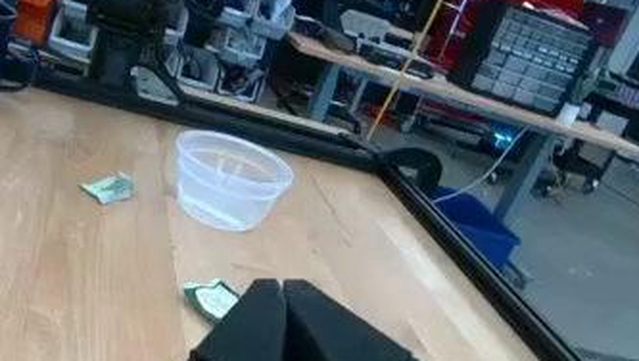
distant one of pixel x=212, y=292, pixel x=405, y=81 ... Pixel x=405, y=81.
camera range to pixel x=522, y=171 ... 311 cm.
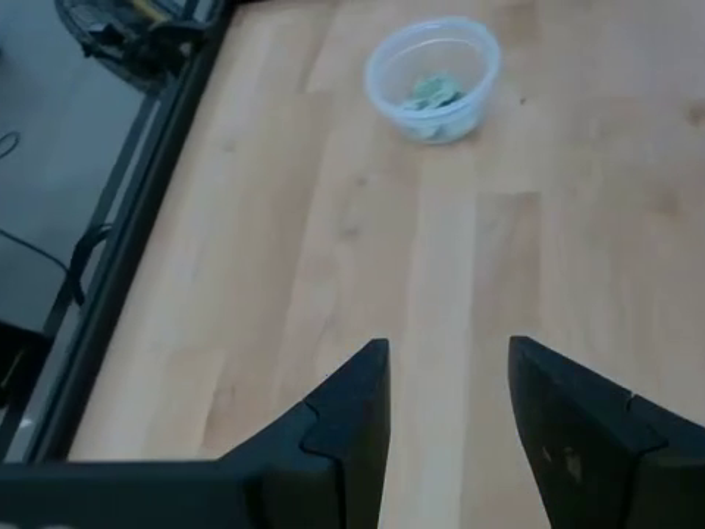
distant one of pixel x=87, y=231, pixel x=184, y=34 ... Pixel x=87, y=231.
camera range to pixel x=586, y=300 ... 30 cm.
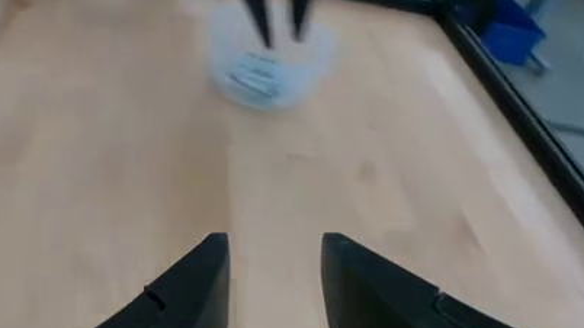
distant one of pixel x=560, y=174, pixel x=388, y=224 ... Pixel x=560, y=174.
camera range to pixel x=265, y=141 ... 37 cm.
